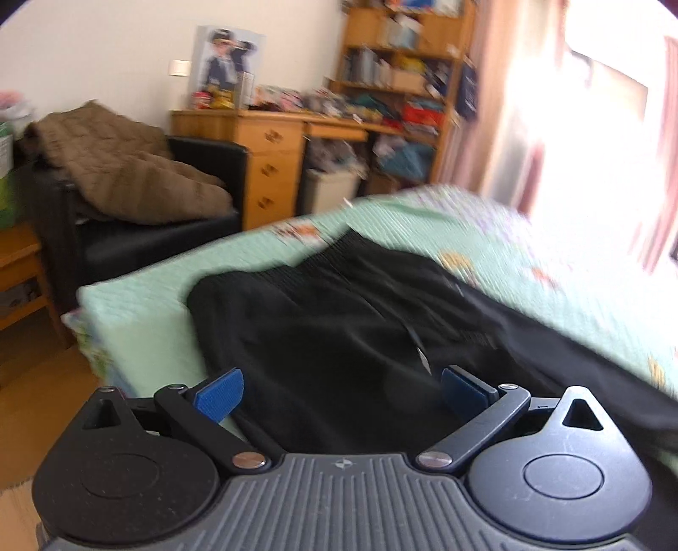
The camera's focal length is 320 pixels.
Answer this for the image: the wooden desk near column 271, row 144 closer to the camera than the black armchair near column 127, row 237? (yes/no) No.
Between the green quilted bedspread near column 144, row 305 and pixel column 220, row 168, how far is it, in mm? My estimate is 863 mm.
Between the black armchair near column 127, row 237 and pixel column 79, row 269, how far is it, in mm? Roughly 182 mm in a straight line.
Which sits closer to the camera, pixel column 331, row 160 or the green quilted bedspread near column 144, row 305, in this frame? Pretty sure it's the green quilted bedspread near column 144, row 305.
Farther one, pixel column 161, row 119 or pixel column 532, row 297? Pixel column 161, row 119 is the farther one.
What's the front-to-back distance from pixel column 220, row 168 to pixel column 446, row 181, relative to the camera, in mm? Pixel column 446, row 181 is 1134 mm farther back.
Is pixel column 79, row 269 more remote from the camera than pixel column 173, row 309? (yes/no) Yes.
